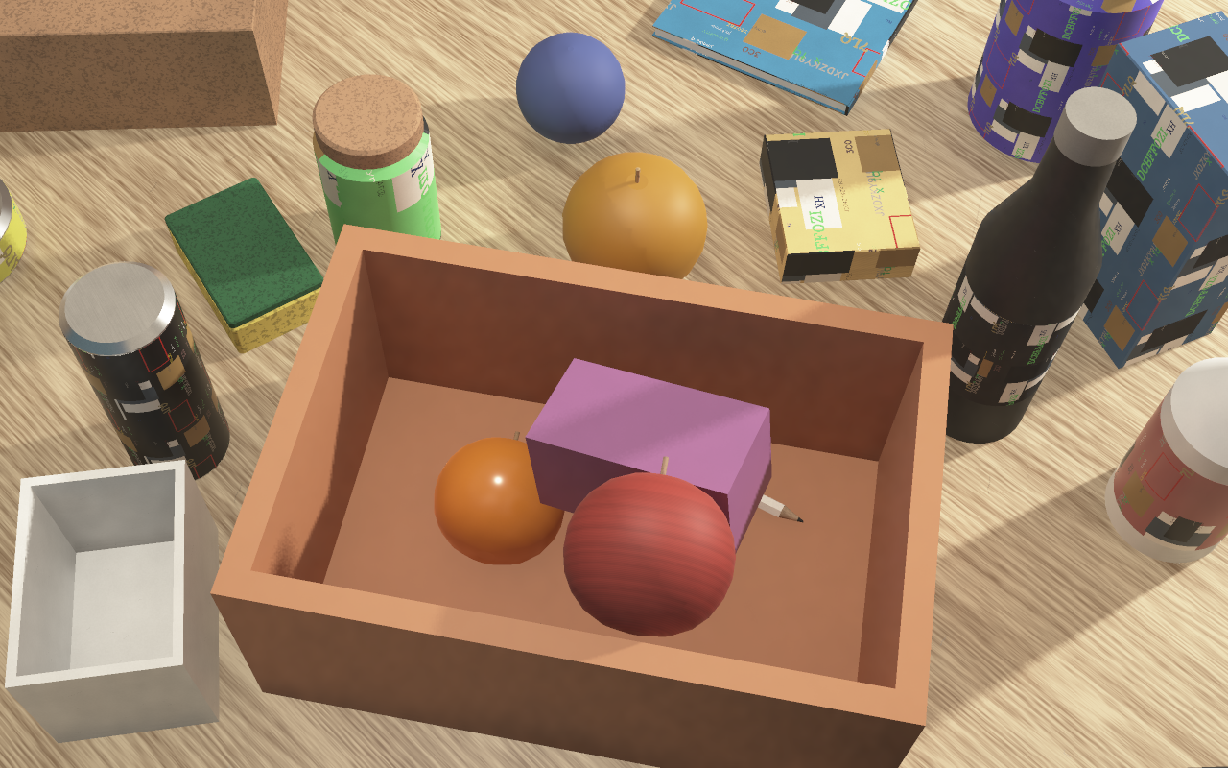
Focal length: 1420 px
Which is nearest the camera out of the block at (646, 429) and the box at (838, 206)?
the block
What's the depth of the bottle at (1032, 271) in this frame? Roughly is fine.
approx. 66 centimeters
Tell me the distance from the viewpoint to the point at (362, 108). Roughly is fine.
approx. 75 centimeters
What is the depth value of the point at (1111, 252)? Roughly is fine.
approx. 78 centimeters
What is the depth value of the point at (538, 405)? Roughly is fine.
approx. 79 centimeters
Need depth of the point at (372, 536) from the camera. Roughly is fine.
approx. 74 centimeters
